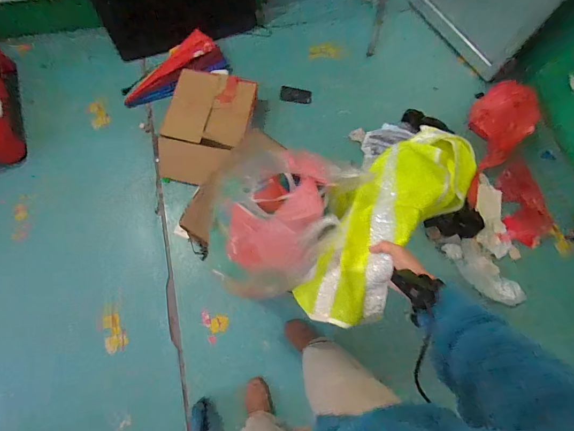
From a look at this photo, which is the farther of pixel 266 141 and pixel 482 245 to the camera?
pixel 482 245

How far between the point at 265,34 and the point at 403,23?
26.88 inches

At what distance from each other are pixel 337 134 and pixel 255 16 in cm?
68.0

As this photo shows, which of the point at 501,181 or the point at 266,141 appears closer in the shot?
the point at 266,141

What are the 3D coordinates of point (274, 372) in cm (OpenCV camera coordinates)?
(-5.0, 59.7, 121.6)

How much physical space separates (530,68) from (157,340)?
6.728 feet

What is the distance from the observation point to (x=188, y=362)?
118.9cm

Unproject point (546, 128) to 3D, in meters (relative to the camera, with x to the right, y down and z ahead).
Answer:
(1.161, -0.391, 1.432)

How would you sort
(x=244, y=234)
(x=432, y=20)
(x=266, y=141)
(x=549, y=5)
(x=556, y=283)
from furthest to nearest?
(x=432, y=20)
(x=556, y=283)
(x=549, y=5)
(x=266, y=141)
(x=244, y=234)

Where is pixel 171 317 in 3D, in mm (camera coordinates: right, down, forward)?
(-455, 401, 1244)

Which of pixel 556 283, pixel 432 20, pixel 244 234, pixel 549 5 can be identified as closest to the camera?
pixel 244 234

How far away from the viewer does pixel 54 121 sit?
140.1 centimetres

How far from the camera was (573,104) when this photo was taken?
1331 mm

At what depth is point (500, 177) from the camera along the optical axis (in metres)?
1.391

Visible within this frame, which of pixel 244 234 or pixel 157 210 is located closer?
pixel 244 234

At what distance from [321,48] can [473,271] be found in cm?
121.4

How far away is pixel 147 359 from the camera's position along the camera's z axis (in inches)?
50.97

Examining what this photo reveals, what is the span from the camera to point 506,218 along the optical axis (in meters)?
1.384

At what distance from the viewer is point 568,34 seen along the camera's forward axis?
48.26 inches

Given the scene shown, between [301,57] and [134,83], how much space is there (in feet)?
2.597

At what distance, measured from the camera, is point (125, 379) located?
4.015 feet

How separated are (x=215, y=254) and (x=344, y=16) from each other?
141.7cm

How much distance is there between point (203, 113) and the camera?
131.2 cm
